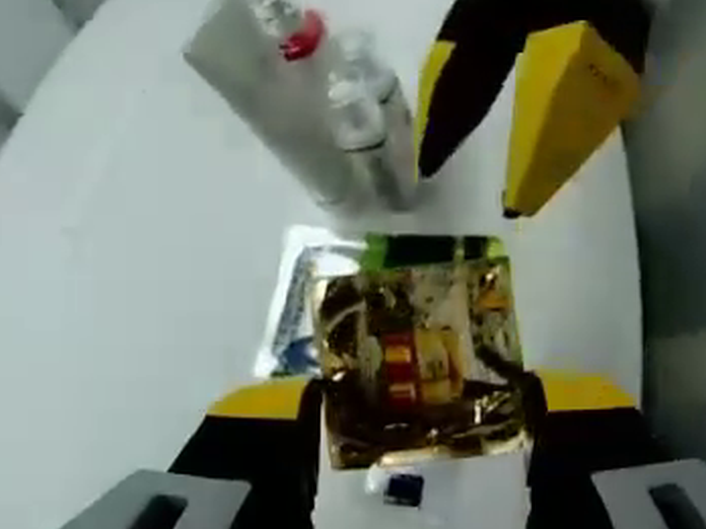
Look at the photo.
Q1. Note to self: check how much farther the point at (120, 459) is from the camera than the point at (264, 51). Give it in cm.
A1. by 11.6 centimeters

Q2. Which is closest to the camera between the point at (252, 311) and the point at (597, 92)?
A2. The nearer one is the point at (597, 92).

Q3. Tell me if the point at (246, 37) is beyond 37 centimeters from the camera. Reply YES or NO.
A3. NO

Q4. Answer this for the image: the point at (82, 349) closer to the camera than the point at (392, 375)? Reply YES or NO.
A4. NO

